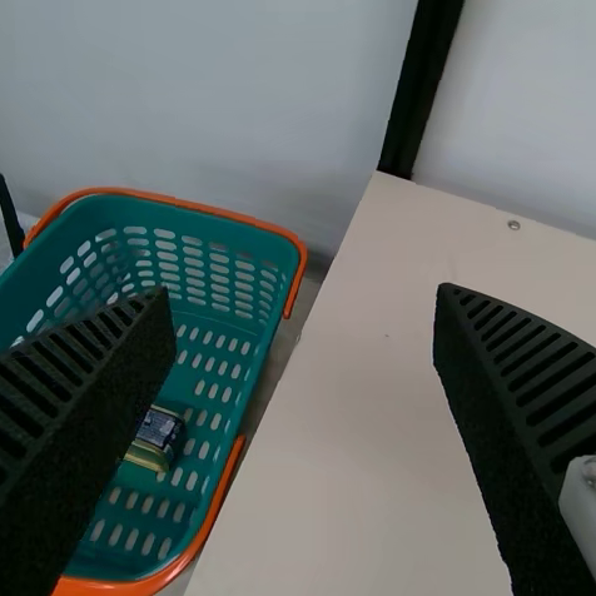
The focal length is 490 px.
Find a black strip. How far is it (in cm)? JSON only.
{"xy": [428, 43], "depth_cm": 45.4}
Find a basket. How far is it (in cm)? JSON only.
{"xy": [231, 268], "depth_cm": 61.0}
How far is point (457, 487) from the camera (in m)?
0.364
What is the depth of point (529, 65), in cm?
48.6
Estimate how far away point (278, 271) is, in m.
0.570
